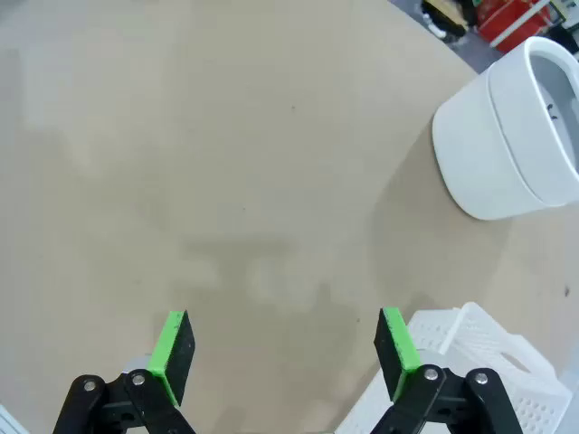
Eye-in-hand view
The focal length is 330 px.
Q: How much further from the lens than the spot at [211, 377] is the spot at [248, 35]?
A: The spot at [248, 35] is farther by 1.6 inches.
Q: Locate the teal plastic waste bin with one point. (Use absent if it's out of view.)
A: absent
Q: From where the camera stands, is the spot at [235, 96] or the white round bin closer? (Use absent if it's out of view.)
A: That would be the white round bin.
